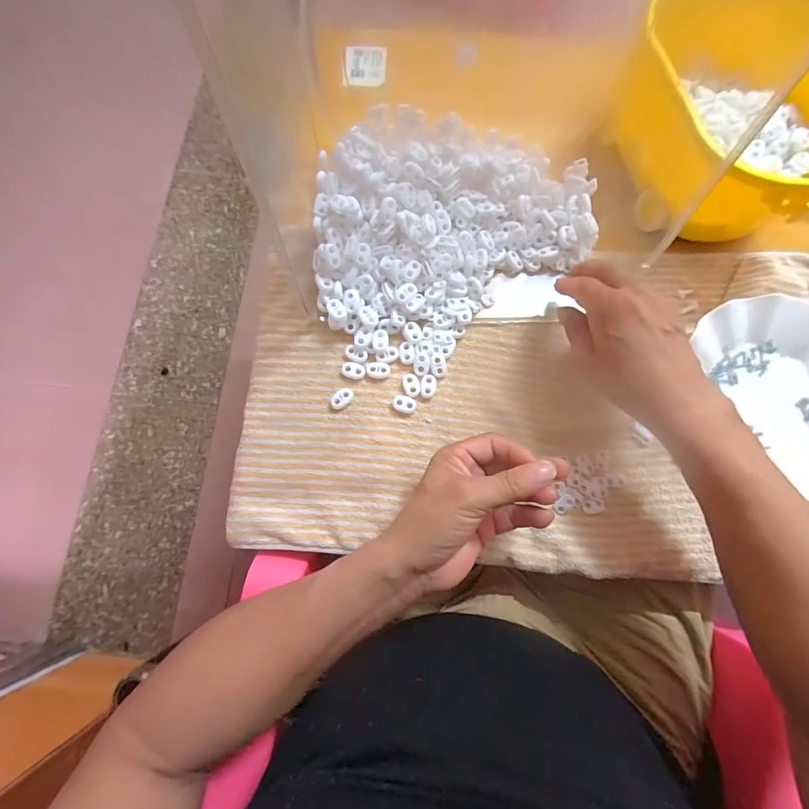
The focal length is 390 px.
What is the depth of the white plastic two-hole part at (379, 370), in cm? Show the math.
Opposite edges: (365, 370), (390, 370)
True size: about 2.4 cm
Size in the image = 390 - 365 = 25 px
Distance = focal length * true size / size in the image = 390 * 2.4 / 25 = 37.4 cm
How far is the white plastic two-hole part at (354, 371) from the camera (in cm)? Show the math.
Opposite edges: (340, 371), (366, 371)
True size: about 2.4 cm
Size in the image = 366 - 340 = 26 px
Distance = focal length * true size / size in the image = 390 * 2.4 / 26 = 36.0 cm
